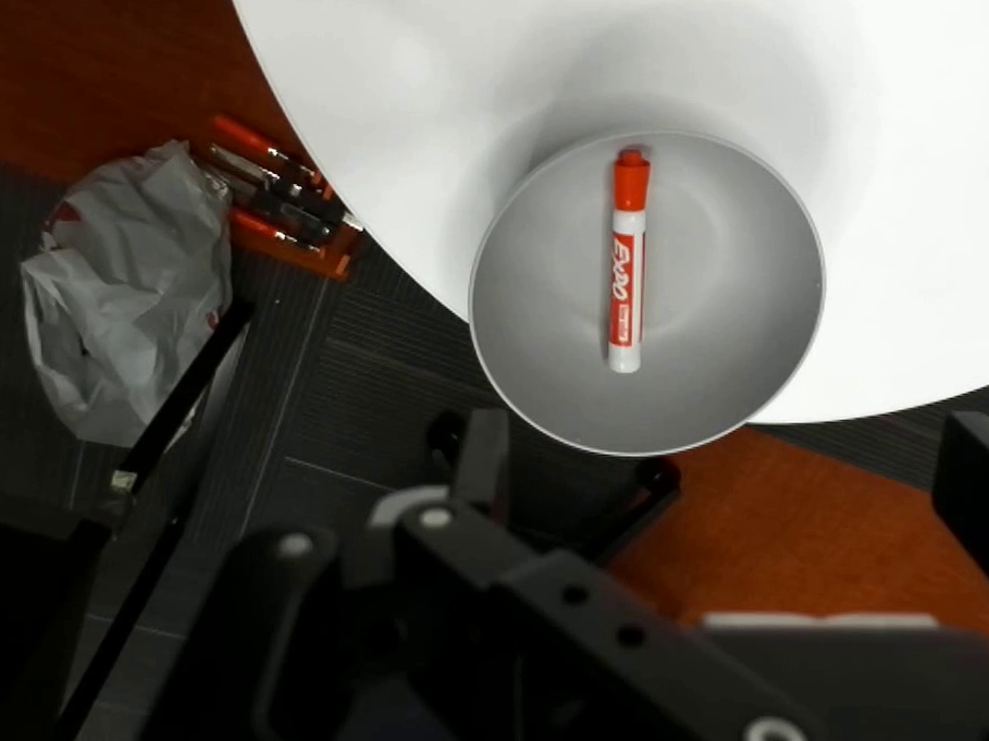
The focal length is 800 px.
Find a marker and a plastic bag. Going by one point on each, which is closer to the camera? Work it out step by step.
Marker: at (628, 272), depth ~ 41.2 cm
Plastic bag: at (130, 296), depth ~ 92.7 cm
Compare the depths: 41.2 < 92.7
Closer to the camera: marker
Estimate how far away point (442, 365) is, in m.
1.387
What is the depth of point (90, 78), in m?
1.048
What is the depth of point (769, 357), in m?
0.425
